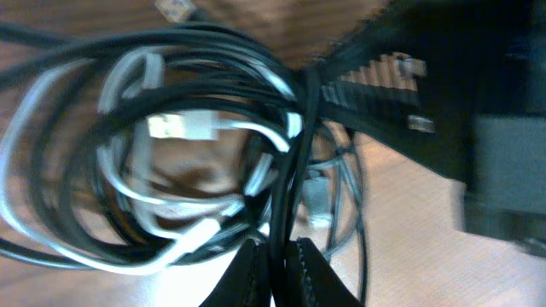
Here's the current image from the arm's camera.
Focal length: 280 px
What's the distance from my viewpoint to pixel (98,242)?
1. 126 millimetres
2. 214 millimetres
1.
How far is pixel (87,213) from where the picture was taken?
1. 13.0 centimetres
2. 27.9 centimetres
1.
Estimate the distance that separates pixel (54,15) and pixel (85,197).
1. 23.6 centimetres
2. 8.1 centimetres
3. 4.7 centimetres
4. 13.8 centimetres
2.
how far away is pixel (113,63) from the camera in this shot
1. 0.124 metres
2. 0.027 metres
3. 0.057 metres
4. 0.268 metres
1.
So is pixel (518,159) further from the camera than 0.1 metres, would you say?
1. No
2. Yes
1.
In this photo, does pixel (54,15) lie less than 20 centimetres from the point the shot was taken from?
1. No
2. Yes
2.
